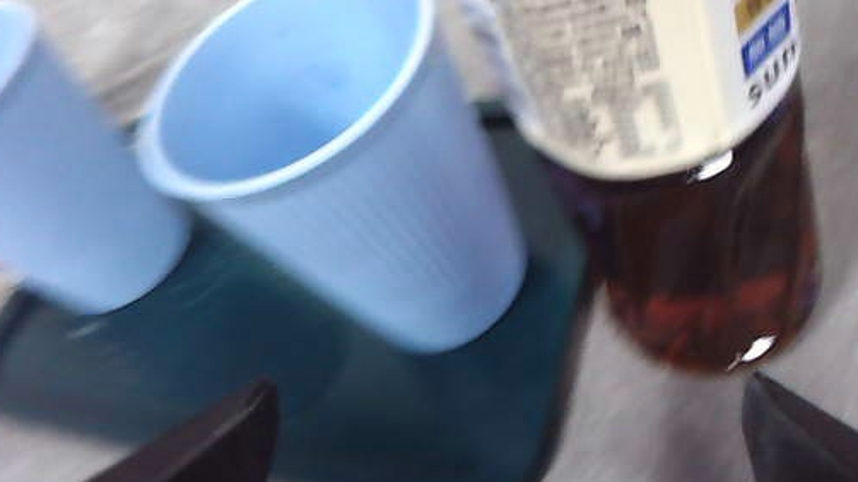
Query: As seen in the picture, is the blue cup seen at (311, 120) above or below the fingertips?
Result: above
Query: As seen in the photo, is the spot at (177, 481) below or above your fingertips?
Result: below
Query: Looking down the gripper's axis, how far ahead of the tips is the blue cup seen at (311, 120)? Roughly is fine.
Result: approx. 14 centimeters
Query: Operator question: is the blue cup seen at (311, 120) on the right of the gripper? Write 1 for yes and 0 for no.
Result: 0
